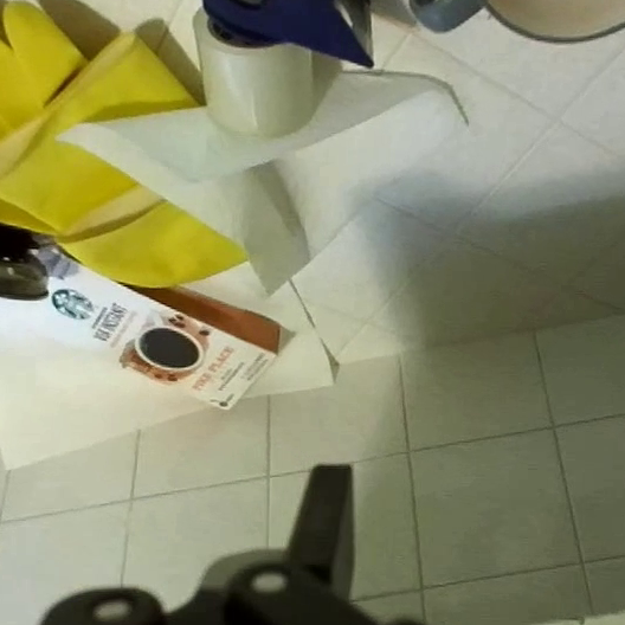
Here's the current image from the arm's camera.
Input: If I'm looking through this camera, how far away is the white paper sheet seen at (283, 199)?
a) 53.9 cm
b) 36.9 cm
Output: a
